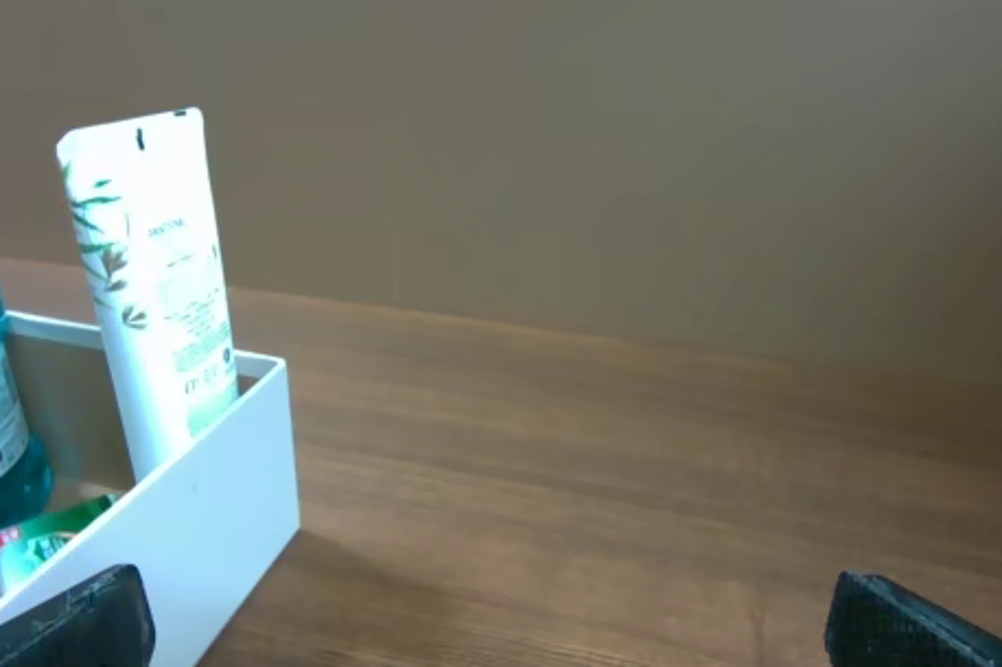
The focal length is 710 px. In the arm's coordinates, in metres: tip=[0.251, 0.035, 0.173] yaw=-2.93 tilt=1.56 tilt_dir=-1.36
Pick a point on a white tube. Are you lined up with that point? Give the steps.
White tube: at (132, 160)
Spot straight below the gripper: below the image
Offset right in the image ≈ -0.137 m
Offset up in the image ≈ 0.186 m
Image right, in the arm's axes = (cos(yaw), sin(yaw)) = (cos(-2.93), sin(-2.93)) = (-0.978, -0.210)
Image up, in the arm's axes = (-sin(yaw), cos(yaw)) = (0.210, -0.978)
Move = offset right * image right + offset up * image up = -0.137 * (-0.978, -0.210) + 0.186 * (0.210, -0.978) = (0.173, -0.153) m
Goal = tip + move = (0.251, 0.035) + (0.173, -0.153) = (0.424, -0.118) m
Distance to move = sqrt(0.173^2 + (-0.153)^2) = 0.231 m
Lined up (within 0.02 m)? 0.231 >= 0.02, so no
